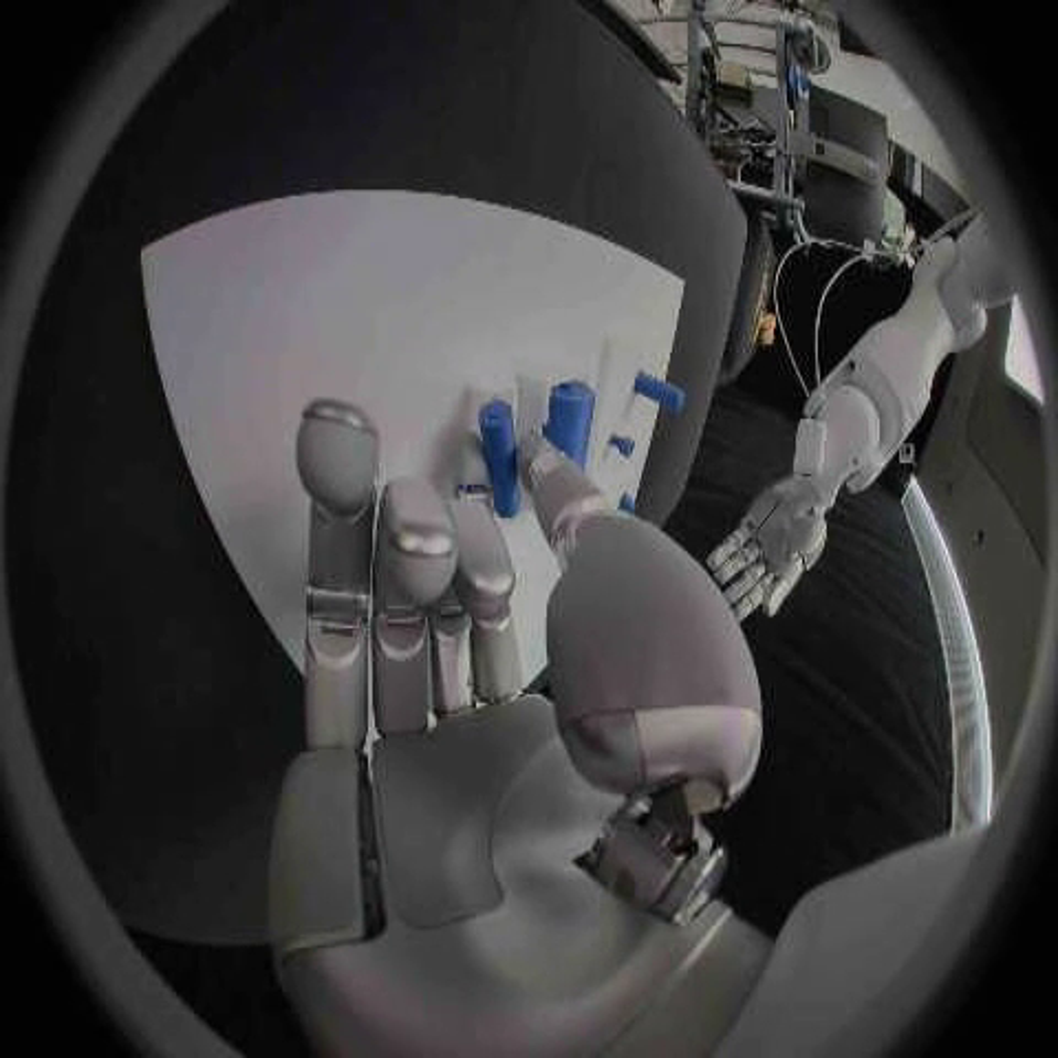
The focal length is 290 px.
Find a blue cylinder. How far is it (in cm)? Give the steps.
Location: (571, 406)
Opposite edges: (550, 421), (590, 426)
Size in pixels = sqrt((590 - 550)^2 + (426 - 421)^2) = 40 px
Physical size ≈ 2.2 cm
Depth = focal length * physical size / size in pixels = 290 * 2.2 / 40 = 15.9 cm
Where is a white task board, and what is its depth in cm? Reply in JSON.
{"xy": [402, 307], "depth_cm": 9.8}
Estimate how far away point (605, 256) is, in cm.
16.5
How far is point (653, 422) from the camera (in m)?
0.34
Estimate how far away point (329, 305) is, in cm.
7.8
